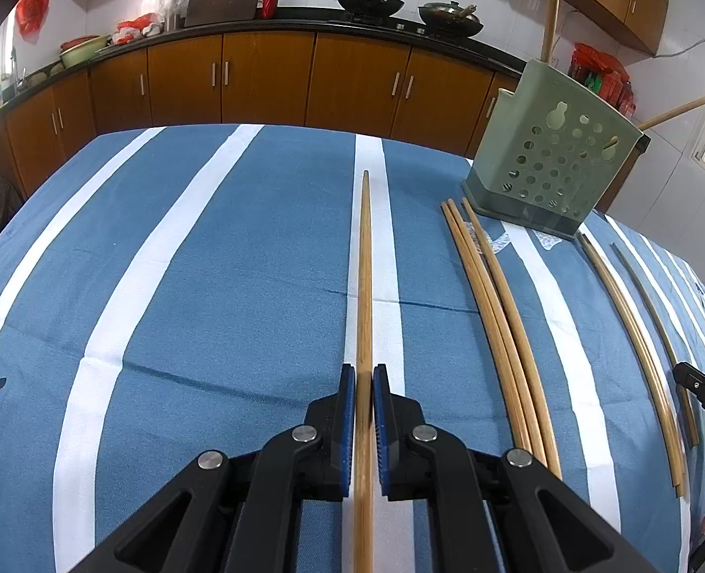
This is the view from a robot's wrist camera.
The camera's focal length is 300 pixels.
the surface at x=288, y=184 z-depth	22.5 centimeters.
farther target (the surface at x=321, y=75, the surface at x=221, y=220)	The surface at x=321, y=75.
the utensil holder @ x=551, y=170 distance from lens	20.4 centimeters.
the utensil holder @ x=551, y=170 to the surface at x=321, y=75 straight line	116.4 centimeters.
